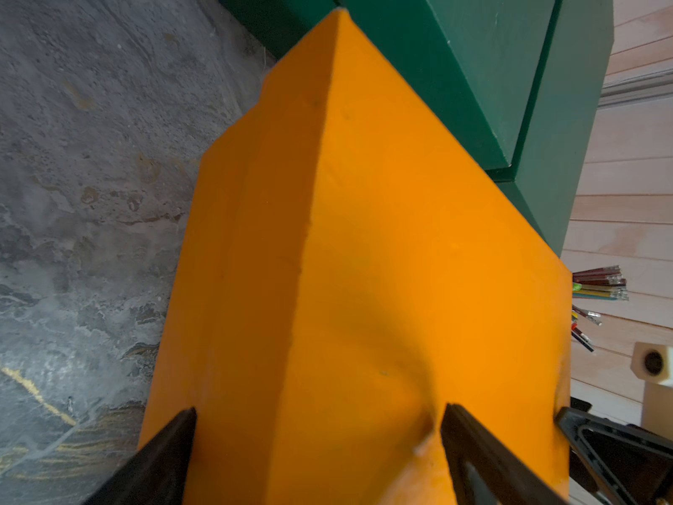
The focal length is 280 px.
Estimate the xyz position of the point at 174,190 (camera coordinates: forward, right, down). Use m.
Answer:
(0.177, -0.105, -0.037)

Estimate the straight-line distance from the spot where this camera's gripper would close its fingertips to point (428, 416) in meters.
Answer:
0.036

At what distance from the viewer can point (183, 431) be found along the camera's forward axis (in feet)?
0.263

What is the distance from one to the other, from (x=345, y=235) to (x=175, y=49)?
0.582 ft

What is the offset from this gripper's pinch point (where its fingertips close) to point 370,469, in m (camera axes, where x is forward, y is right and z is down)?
(-0.018, 0.014, 0.003)

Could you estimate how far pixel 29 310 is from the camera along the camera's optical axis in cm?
13.7

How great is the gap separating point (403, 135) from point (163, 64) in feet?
0.526

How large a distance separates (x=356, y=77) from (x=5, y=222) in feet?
0.577

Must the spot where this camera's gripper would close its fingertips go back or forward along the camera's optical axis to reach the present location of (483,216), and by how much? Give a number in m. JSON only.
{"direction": "forward", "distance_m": 0.038}

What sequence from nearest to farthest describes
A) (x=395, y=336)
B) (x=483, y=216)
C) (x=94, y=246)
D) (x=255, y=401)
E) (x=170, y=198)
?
(x=255, y=401) → (x=395, y=336) → (x=483, y=216) → (x=94, y=246) → (x=170, y=198)

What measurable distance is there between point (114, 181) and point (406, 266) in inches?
6.61

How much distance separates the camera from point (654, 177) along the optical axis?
1.974 ft

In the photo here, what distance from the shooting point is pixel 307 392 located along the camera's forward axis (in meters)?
0.064

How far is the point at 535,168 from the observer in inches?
10.83

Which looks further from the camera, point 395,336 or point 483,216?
point 483,216

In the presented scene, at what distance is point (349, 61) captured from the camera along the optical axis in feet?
0.258

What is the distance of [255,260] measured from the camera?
0.262 ft

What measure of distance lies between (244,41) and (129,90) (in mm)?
84

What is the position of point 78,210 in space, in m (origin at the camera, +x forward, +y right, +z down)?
(0.147, -0.140, -0.021)

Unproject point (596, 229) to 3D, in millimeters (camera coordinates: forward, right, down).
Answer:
(647, 565, -47)

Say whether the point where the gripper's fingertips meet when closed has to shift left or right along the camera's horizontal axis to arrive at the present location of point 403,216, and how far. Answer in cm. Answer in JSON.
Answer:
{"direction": "right", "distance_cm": 2.6}

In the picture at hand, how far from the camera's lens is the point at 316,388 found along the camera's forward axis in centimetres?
6.6

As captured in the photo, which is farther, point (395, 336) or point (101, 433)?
point (101, 433)

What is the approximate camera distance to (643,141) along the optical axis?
0.622m

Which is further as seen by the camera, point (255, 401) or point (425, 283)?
point (425, 283)

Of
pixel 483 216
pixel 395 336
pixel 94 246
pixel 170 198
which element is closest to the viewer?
pixel 395 336

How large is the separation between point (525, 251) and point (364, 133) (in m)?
0.142
